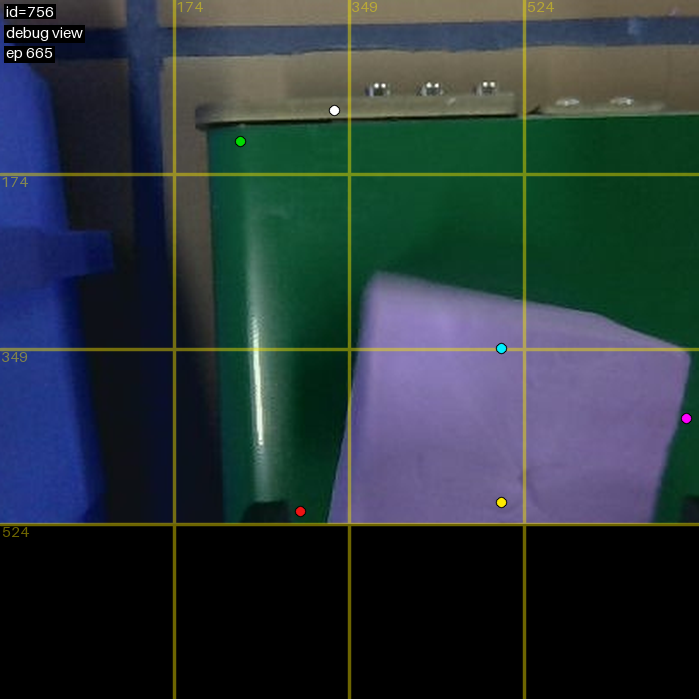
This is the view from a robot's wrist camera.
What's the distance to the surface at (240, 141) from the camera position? About 19.0 cm.
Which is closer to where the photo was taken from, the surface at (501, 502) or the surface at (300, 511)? The surface at (501, 502).
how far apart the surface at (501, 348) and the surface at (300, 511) About 7.5 cm.
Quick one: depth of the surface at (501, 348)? About 15.4 cm.
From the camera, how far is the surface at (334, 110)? About 18.9 cm.
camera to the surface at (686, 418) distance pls About 19.6 cm.
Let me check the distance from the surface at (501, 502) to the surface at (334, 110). About 9.6 cm.
